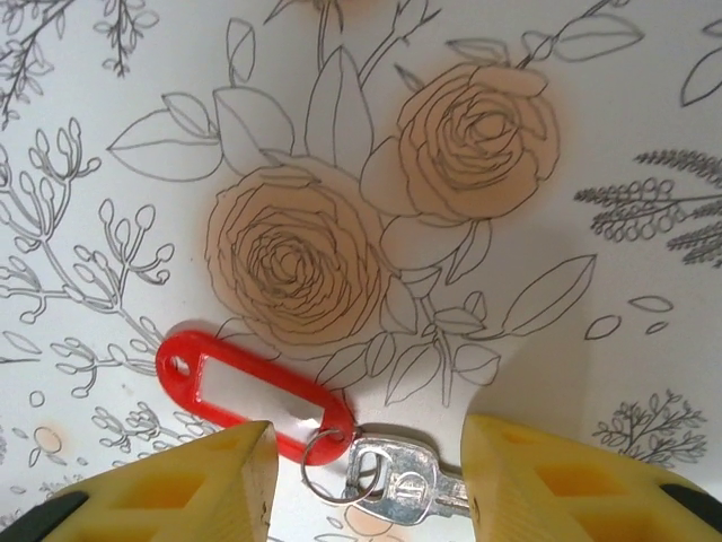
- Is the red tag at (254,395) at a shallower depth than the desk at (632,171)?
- Nope
